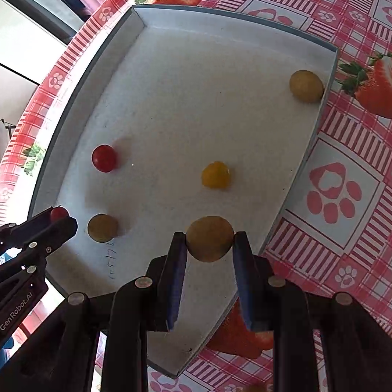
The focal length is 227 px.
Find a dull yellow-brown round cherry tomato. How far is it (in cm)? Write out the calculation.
Location: (209, 239)
Edges: (185, 239), (232, 239)
Size in pixels = 232 − 185 = 47 px
Physical size ≈ 2.4 cm
Depth = focal length × physical size / size in pixels = 227 × 2.4 / 47 = 11.6 cm
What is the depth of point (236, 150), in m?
0.17
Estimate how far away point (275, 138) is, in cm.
16.3
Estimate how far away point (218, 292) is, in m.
0.16
